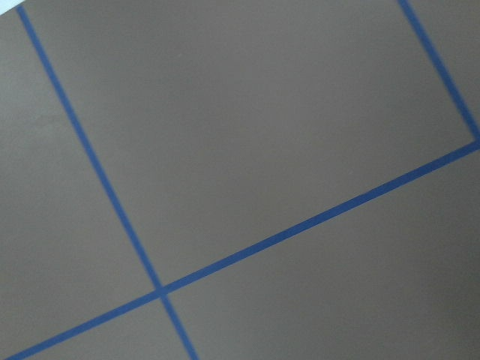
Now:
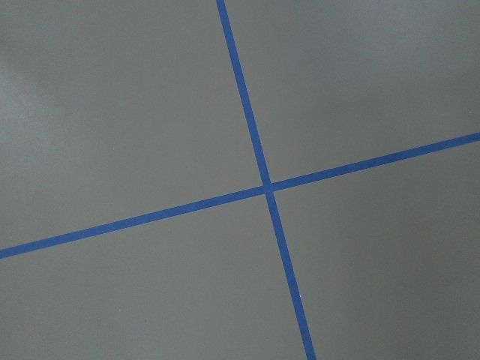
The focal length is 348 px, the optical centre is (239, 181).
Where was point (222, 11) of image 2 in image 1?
[78, 123]
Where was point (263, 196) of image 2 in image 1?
[158, 300]
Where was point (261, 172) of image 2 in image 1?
[151, 278]
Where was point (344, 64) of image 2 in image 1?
[209, 150]
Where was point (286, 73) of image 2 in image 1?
[154, 173]
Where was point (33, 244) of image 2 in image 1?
out of view
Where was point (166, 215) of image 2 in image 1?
[76, 334]
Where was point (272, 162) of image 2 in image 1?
[159, 266]
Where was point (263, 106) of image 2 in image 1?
[139, 211]
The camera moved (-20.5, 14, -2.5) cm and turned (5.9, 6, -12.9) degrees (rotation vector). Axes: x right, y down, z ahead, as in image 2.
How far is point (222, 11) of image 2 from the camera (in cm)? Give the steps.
In image 1: (78, 123)
Lens distortion: small
With the camera's turn undone = (78, 123) rotated by (-5.9, -6, 12.9) degrees = (49, 117)
Disparity in x = 49 - 222 = -173 px
Pixels from centre = 49 - 239 = -190 px
Depth = (focal length · move right - pixels from centre · move ahead) / disparity = (348 · (-20.5) - (-190) · (-2.5)) / (-173) = (-7134 - 475) / (-173) = -7609 / (-173) = 44.0 cm
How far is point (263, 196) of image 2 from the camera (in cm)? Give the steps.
In image 1: (158, 300)
Lens distortion: small
With the camera's turn undone = (158, 300) rotated by (-5.9, -6, 12.9) degrees = (84, 319)
Disparity in x = 84 - 263 = -179 px
Pixels from centre = 84 - 239 = -155 px
Depth = (focal length · move right - pixels from centre · move ahead) / disparity = (348 · (-20.5) - (-155) · (-2.5)) / (-179) = (-7134 - 387.5) / (-179) = -7521.5 / (-179) = 42.0 cm
